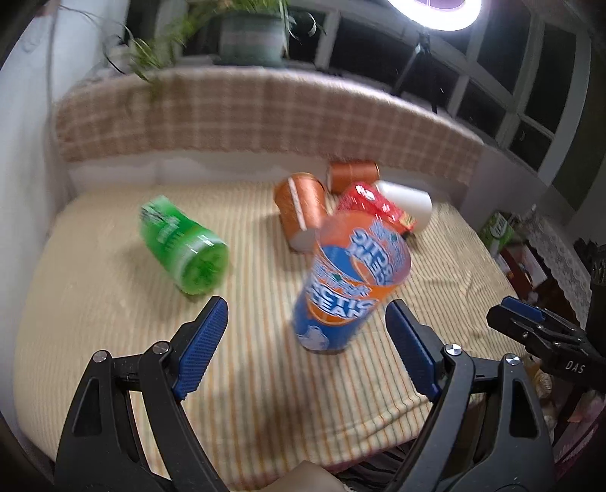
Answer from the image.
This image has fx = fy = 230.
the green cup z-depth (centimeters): 19.1
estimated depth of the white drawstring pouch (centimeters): not found
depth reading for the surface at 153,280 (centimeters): 22.1
